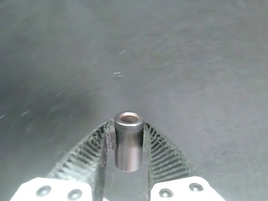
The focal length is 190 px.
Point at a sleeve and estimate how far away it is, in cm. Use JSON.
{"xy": [128, 144], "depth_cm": 12.6}
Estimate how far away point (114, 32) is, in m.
0.209
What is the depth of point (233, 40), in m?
0.221
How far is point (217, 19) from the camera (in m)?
0.216
